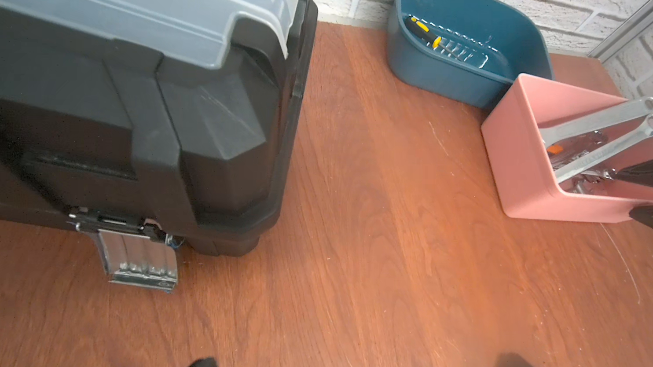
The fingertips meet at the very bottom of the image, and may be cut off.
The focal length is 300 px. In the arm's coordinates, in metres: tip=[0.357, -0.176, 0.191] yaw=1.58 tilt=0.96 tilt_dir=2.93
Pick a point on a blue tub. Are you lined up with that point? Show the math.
Blue tub: pixel (437, 72)
Spot straight below the gripper: (296, 354)
Offset right in the image ≈ 0.147 m
Offset up in the image ≈ 0.307 m
Image right, in the arm's axes = (cos(yaw), sin(yaw)) = (cos(1.58), sin(1.58)) = (-0.009, 1.000)
Image up, in the arm's axes = (-sin(yaw), cos(yaw)) = (-1.000, -0.009)
Move = offset right × image right + offset up × image up = 0.147 × (-0.009, 1.000) + 0.307 × (-1.000, -0.009) = (-0.308, 0.144) m
Goal = tip + move = (0.357, -0.176) + (-0.308, 0.144) = (0.049, -0.032) m
Length of the move = √((-0.308)² + 0.144²) = 0.340 m
Lined up (within 0.02 m)? 0.340 ≥ 0.02, so no
